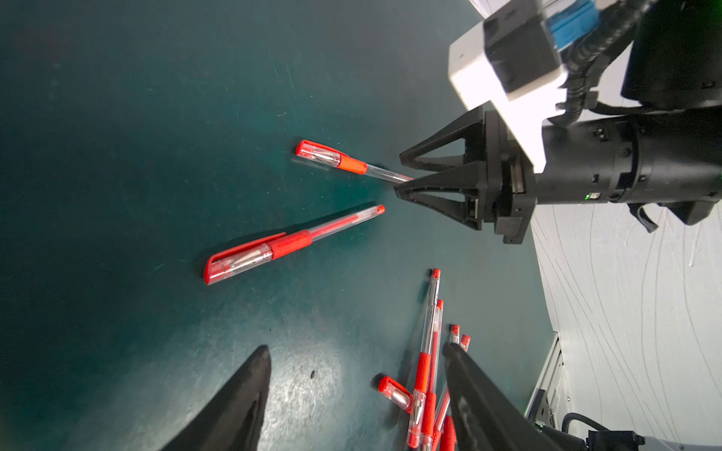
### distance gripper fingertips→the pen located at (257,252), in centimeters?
Looks like 8.6 cm.

